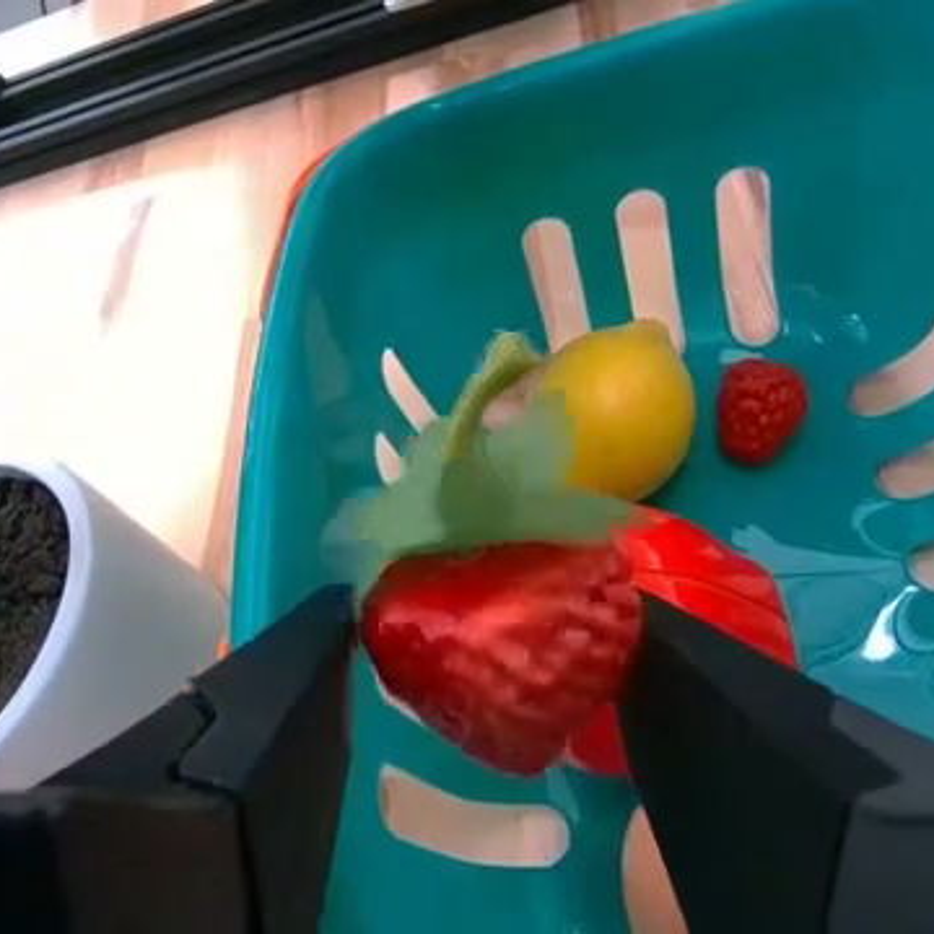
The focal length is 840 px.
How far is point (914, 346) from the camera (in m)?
0.22
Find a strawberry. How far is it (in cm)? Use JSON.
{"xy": [504, 639], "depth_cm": 9.0}
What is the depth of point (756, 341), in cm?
24.0
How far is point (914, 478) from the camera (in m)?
0.21
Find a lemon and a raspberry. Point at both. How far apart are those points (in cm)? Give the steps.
Lemon: pixel (613, 408), depth ≈ 20.8 cm
Raspberry: pixel (761, 408), depth ≈ 21.9 cm
Difference in the image plane ≈ 4.2 cm
Depth difference = 21.9 - 20.8 = 1.1 cm
Total distance = √(difference in the image plane² + depth difference²) = √(4.2² + 1.1²) = 4.3 cm
